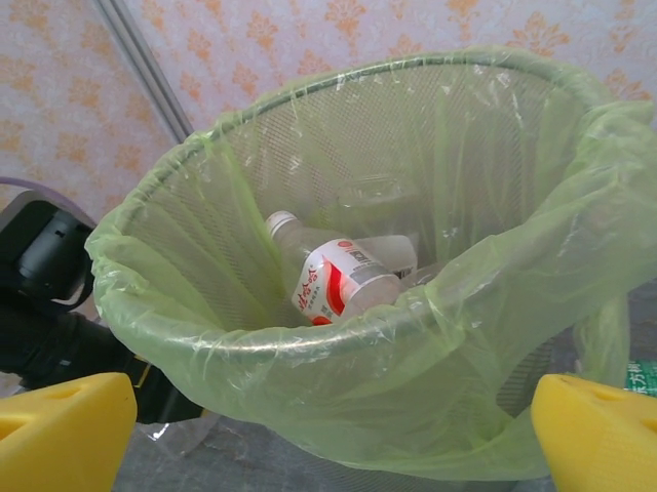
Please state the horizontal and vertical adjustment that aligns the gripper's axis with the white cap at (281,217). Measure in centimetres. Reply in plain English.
To line the gripper up with the white cap at (281,217) in its own frame, it should move 4.3 centimetres left and 5.7 centimetres down.
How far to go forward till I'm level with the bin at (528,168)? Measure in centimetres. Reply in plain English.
Projected onto the approach axis, the distance from the fingertips to the bin at (528,168) comes to 17.4 centimetres.
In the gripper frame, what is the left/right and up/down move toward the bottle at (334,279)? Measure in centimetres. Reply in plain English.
To line the gripper up with the bottle at (334,279) in its own frame, it should move 0.1 centimetres right and 7.1 centimetres down.
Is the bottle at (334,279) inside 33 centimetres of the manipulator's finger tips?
Yes.
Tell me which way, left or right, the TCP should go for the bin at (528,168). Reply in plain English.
The bin at (528,168) lies to the gripper's right.
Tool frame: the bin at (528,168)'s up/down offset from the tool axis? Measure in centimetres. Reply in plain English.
Seen from the wrist camera, the bin at (528,168) sits off the gripper axis vertically, at 0.6 centimetres up.
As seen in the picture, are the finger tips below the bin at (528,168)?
Yes.
